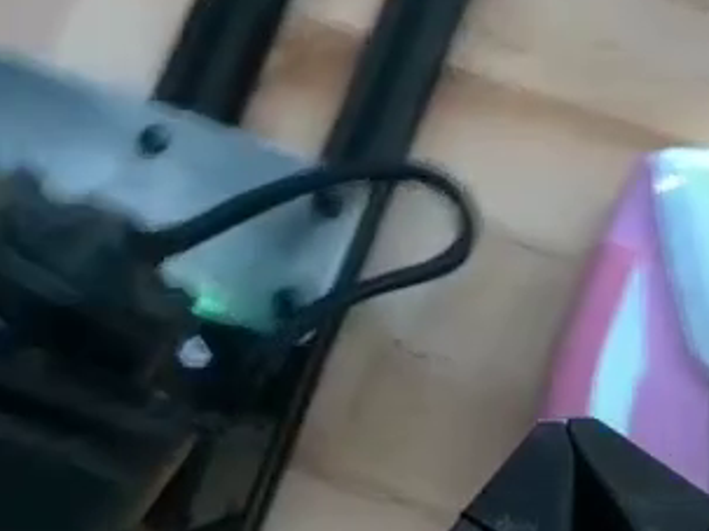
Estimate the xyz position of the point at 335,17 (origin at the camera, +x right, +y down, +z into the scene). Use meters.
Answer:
(-0.005, -0.079, 0.253)

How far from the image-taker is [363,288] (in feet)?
0.717

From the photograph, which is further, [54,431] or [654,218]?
[654,218]

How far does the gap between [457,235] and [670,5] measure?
3.91 inches

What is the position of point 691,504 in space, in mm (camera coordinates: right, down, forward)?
(34, 24, 70)

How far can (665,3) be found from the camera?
0.229m

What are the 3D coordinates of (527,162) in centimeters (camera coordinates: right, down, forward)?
(5.4, -3.2, 23.2)

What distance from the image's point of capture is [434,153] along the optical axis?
0.787 ft

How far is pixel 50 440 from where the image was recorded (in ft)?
0.312

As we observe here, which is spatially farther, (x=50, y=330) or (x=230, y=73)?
(x=230, y=73)

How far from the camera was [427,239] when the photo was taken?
236mm

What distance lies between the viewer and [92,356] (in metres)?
0.108

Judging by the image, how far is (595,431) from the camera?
95 millimetres

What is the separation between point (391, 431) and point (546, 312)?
5.9 cm

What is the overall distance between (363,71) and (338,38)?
0.85 inches

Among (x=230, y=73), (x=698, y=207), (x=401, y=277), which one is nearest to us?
(x=698, y=207)

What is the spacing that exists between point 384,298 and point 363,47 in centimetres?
7.9

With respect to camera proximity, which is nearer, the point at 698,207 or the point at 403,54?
the point at 698,207

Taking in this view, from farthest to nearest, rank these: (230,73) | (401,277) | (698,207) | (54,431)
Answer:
(230,73)
(401,277)
(698,207)
(54,431)

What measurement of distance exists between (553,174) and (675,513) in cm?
17.2

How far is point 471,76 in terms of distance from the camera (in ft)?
0.791

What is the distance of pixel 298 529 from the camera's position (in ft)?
0.761

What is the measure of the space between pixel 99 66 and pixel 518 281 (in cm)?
15.2
